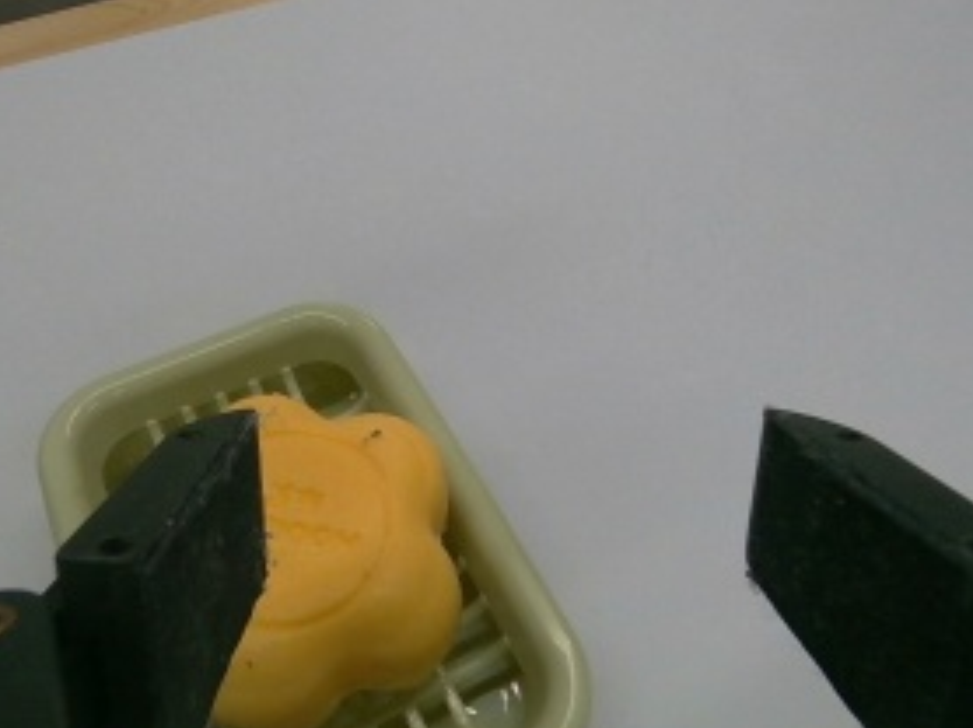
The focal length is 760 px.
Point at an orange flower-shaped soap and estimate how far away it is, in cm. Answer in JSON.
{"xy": [355, 568], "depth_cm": 13.2}
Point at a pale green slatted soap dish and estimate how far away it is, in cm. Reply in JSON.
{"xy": [519, 579], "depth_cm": 15.1}
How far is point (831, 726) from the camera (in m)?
0.165
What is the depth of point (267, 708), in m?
0.129
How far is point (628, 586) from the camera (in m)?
0.182
